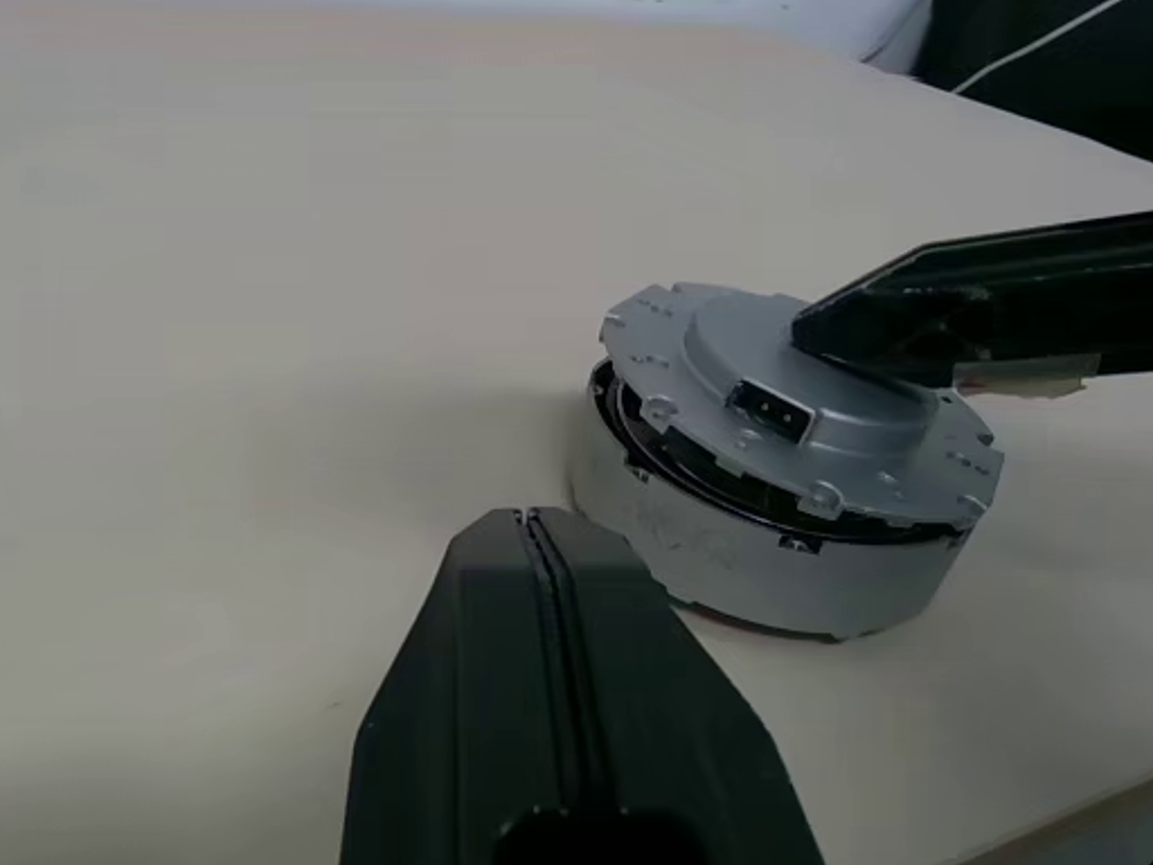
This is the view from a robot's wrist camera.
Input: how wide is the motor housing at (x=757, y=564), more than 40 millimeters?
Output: Yes
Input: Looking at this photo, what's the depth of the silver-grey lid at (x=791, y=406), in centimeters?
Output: About 17.6 centimeters
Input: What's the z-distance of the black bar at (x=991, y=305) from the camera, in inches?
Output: About 6.4 inches
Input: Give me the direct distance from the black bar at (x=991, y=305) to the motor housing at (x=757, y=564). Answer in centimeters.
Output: About 6.5 centimeters
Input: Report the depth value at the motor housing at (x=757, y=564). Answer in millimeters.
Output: About 179 millimeters
